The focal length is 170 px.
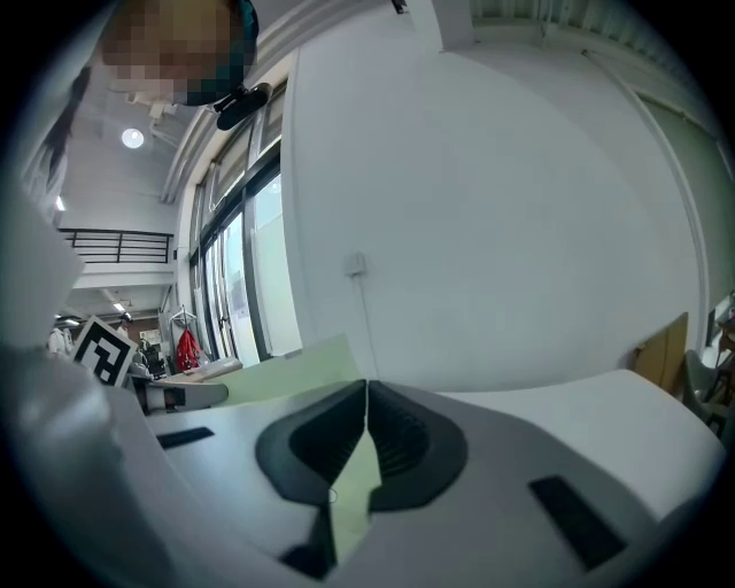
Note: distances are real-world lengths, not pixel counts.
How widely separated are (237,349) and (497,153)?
9.390ft

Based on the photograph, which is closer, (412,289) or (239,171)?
(412,289)

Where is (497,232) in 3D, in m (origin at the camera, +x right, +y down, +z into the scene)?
(0.399, -0.191, 0.465)

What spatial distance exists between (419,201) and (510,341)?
1.860ft

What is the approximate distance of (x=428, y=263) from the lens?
56.5cm

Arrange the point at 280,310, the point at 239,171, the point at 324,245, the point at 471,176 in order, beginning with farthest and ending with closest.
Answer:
the point at 239,171, the point at 280,310, the point at 324,245, the point at 471,176

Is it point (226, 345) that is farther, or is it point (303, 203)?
point (226, 345)

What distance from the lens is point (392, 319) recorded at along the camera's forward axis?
629mm

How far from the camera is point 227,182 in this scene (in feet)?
6.604

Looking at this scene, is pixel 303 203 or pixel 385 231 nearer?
pixel 385 231

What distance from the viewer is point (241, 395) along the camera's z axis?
17.9 centimetres

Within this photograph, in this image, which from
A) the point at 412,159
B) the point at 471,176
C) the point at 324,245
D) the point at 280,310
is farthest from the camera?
the point at 280,310

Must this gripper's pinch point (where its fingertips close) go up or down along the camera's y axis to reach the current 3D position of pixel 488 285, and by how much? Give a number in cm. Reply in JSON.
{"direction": "up", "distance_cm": 7.5}

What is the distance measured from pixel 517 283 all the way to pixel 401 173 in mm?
565

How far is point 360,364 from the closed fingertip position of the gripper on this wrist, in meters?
0.642

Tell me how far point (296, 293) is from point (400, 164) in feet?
2.393

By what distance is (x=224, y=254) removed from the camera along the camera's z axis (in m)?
1.860

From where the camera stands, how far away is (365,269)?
66.8 cm

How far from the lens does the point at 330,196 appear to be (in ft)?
2.378

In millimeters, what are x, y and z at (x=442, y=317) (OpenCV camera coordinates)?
(234, 85, 551)

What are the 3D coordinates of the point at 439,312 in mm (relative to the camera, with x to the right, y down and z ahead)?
(223, 70, 556)

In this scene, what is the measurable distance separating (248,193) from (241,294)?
1131mm

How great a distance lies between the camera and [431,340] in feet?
1.867

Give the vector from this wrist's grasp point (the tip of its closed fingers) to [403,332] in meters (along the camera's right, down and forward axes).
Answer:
(0.119, 0.093, 0.504)

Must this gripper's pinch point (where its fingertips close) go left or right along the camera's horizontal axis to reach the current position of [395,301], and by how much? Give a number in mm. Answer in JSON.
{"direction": "right", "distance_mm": 90}

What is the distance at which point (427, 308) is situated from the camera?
57.2 cm

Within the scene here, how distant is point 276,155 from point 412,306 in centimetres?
183.2
